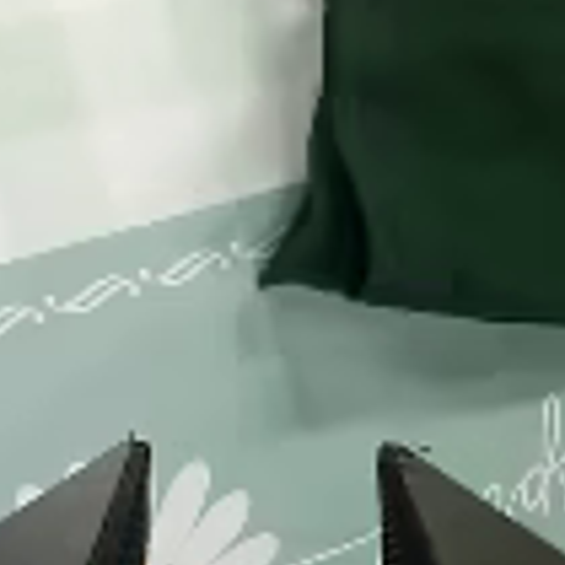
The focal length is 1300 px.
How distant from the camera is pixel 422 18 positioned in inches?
19.10

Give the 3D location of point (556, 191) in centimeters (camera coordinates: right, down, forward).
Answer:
(10.7, -3.6, 50.4)

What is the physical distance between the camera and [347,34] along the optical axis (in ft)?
1.56

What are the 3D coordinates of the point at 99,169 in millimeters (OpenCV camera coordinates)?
(-62, -39, 442)

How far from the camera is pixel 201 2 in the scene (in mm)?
458

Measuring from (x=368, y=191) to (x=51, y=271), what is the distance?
12.0cm

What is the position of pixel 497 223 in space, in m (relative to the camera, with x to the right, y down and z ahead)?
(0.082, -0.023, 0.493)

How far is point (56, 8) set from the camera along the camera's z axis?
439mm

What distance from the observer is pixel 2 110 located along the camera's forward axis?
43.1 cm

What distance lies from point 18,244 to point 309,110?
117mm

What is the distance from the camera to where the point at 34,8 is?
0.44 metres

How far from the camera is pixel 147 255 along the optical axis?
0.45 m

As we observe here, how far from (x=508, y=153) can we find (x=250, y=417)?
5.64 inches

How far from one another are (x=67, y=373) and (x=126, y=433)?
0.095 ft

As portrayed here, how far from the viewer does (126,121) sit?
1.464 feet

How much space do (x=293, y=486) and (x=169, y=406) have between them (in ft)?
0.18

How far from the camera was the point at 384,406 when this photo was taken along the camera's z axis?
1.570ft

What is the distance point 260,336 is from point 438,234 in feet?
0.26
